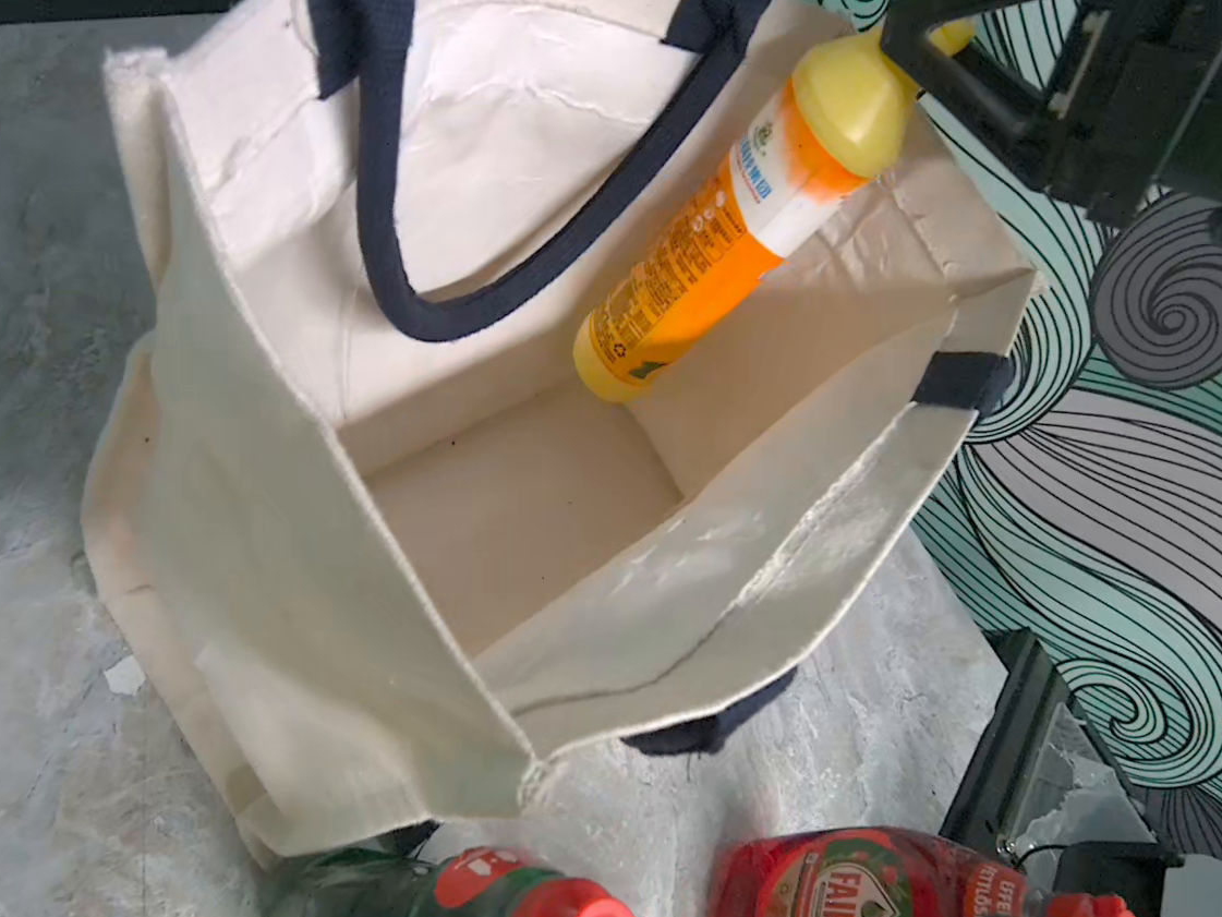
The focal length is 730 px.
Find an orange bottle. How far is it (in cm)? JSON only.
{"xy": [697, 279], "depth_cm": 35.1}
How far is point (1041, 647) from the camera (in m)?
0.715
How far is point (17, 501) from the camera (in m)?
0.313
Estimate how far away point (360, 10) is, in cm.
17.6
